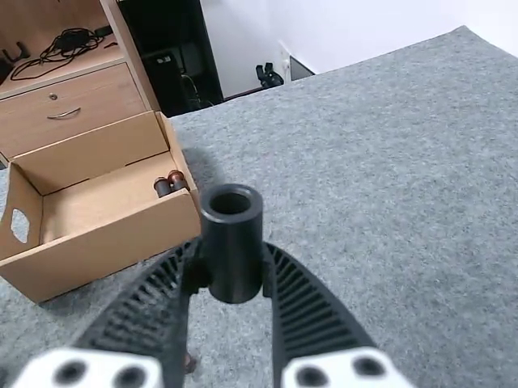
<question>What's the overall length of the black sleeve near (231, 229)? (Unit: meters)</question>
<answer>0.042m or so.</answer>
